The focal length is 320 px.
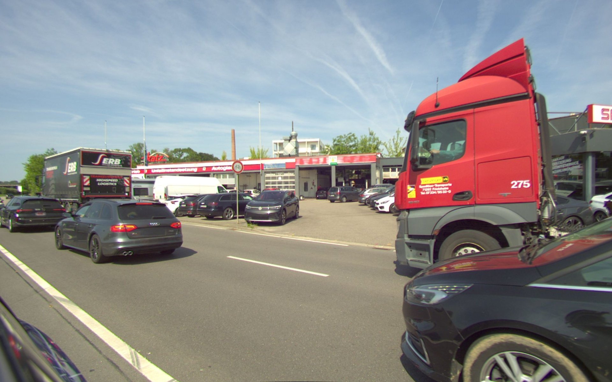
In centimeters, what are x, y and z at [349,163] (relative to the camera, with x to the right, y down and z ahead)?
(551, -294, 3631)

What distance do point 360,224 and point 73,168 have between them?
15.5 meters

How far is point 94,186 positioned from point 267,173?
24.6 meters

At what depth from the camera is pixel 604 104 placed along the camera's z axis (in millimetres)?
4230

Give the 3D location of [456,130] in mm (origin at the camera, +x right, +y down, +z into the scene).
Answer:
(2607, -972, 5333)

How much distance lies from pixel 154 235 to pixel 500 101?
6.65 metres

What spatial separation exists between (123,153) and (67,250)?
10.6 meters

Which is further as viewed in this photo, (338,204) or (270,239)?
(338,204)

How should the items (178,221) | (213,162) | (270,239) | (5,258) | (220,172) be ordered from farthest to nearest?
(213,162) > (220,172) > (270,239) > (5,258) > (178,221)

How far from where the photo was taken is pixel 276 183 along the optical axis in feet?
130

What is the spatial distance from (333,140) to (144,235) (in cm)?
5327

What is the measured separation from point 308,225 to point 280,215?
55.0 inches

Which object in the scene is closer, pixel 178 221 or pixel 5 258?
pixel 178 221

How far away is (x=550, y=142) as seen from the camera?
14.9ft

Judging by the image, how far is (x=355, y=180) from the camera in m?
54.3

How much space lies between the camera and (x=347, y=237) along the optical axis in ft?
36.9

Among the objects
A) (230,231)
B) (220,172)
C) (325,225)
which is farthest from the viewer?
(220,172)

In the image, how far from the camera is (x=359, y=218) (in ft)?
57.9

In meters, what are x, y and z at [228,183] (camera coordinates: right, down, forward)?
(-9.61, -0.78, 42.10)

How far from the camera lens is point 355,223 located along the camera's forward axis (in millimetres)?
14934

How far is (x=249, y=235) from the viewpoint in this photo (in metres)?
12.4

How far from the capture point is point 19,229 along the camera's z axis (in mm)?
11977

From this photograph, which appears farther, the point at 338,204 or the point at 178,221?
the point at 338,204
